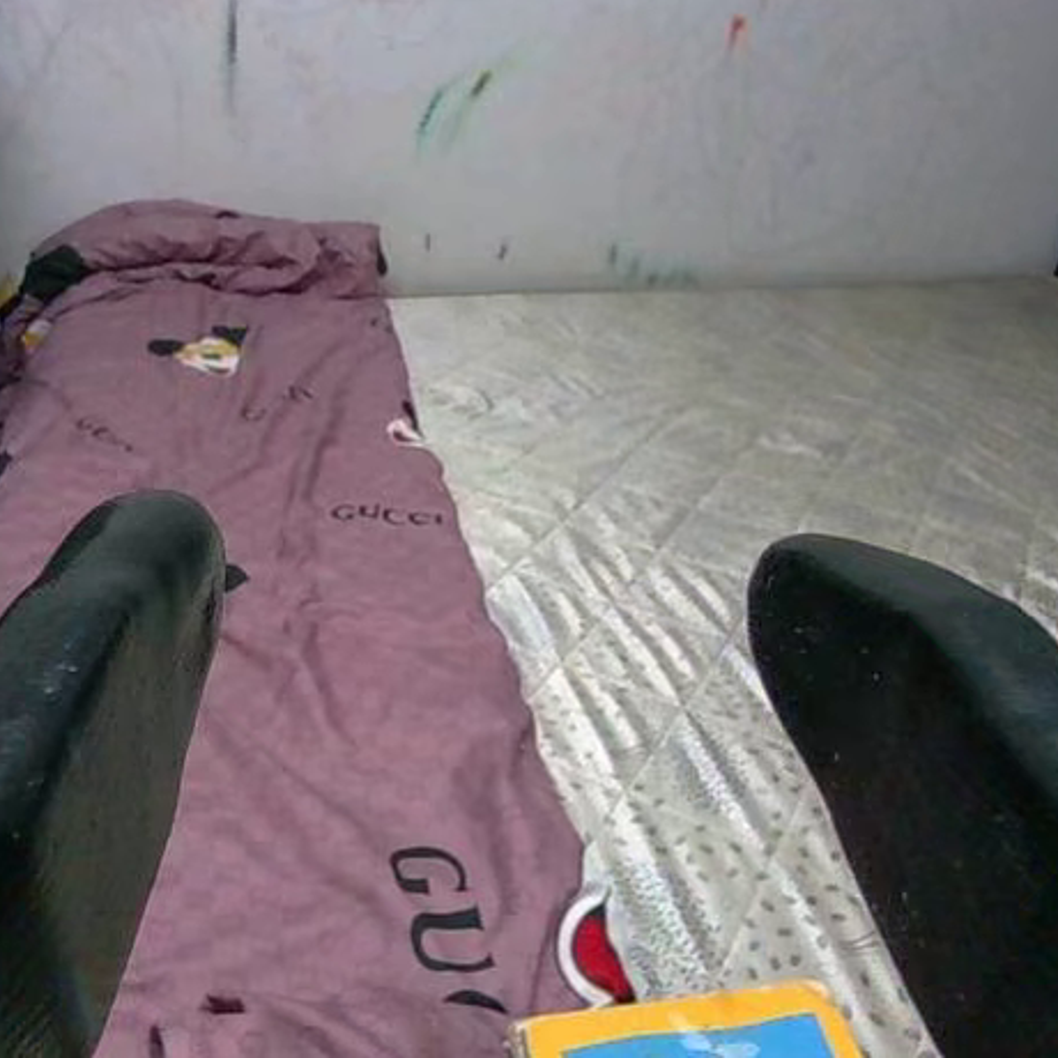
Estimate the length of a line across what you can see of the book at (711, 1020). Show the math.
Real size ≈ 15.9 cm
Edges: (523, 1020), (842, 1020)
Size in pixels = 842 − 523 = 319 px
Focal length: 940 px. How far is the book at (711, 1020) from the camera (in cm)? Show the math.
Depth = focal length × real size ÷ size in pixels = 940 × 15.9 ÷ 319 = 46.9 cm
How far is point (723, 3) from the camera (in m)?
1.342
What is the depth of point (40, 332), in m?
1.192
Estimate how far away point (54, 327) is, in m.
1.182
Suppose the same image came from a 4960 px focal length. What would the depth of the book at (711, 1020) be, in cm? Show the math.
Depth = focal length × real size ÷ size in pixels = 4960 × 15.9 ÷ 319 = 247.2 cm
